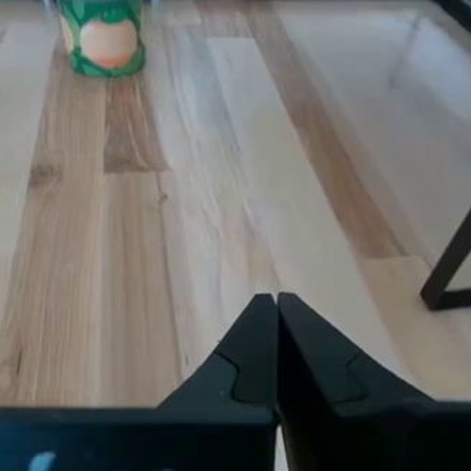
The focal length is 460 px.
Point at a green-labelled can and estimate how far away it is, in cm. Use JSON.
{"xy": [100, 0], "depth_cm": 32.4}
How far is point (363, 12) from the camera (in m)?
0.482
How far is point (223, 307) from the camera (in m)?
0.220
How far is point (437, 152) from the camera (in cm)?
32.0
